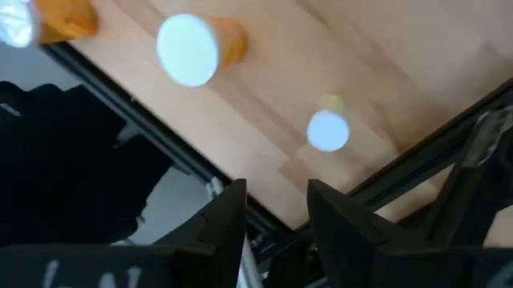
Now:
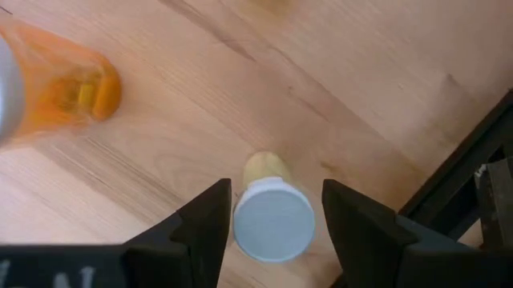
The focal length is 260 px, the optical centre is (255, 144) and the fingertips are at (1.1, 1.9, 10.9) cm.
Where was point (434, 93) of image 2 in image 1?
[470, 56]
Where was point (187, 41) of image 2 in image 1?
[289, 13]
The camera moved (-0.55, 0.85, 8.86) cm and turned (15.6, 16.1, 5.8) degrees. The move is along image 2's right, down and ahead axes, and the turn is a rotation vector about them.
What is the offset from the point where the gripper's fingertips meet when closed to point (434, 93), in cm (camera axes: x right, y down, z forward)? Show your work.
In image 1: (470, 56)
Lens distortion: small
With the camera's turn undone = (470, 56) rotated by (-15.6, -16.1, -5.8) degrees = (356, 124)
Parallax in x = 356 - 434 = -78 px
Pixels from centre = 356 - 255 = 101 px
Depth = (focal length * move right - pixels from centre * move ahead) / parallax = (260 * (-0.55) - 101 * 8.86) / (-78) = (-143 - 894.86) / (-78) = -1037.86 / (-78) = 13.3 cm
Right of the camera = (x - centre x) * depth / focal length = (434 - 255) * 13.3 / 260 = 9.2 cm
Down from the camera = (y - centre y) * depth / focal length = (93 - 144) * 13.3 / 260 = -2.6 cm
From the fingertips = (right, down, depth) - fingertips = (9.2, -2.6, 13.3) - (1.1, 1.9, 10.9) = (8.1, -4.5, 2.4) cm
Is that point where the fingertips would close? no
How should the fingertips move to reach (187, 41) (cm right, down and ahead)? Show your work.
In image 1: (289, 13)
Lens distortion: small
With the camera's turn undone = (289, 13) rotated by (-15.6, -16.1, -5.8) degrees = (206, 93)
Parallax in y = 93 - 41 = 52 px
Pixels from centre = 93 - 144 = -51 px
Depth = (focal length * move down - pixels from centre * move ahead) / parallax = (260 * 0.85 - (-51) * 8.86) / 52 = (221 - (-451.86)) / 52 = 672.86 / 52 = 12.9 cm
Right of the camera = (x - centre x) * depth / focal length = (187 - 255) * 12.9 / 260 = -3.4 cm
Down from the camera = (y - centre y) * depth / focal length = (41 - 144) * 12.9 / 260 = -5.1 cm
From the fingertips = (right, down, depth) - fingertips = (-3.4, -5.1, 12.9) - (1.1, 1.9, 10.9) = (-4.5, -7.0, 2.0) cm
Is that point where the fingertips would close? no
